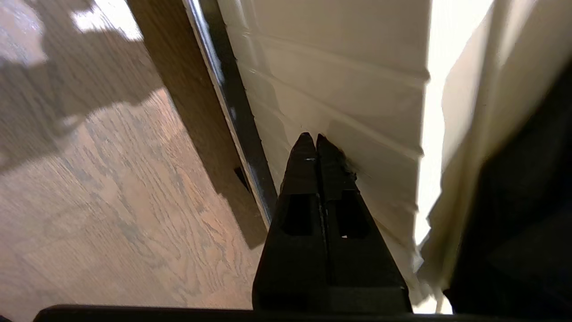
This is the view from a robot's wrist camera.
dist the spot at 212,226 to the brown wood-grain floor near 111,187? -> roughly 20.3 cm
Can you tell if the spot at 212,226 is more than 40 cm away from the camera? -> yep
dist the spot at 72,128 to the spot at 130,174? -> roughly 10.5 cm
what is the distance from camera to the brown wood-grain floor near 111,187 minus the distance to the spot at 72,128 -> roughly 6.1 cm
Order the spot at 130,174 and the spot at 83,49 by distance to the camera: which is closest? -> the spot at 83,49
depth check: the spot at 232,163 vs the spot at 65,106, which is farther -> the spot at 232,163
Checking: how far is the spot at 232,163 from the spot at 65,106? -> roughly 26.5 cm
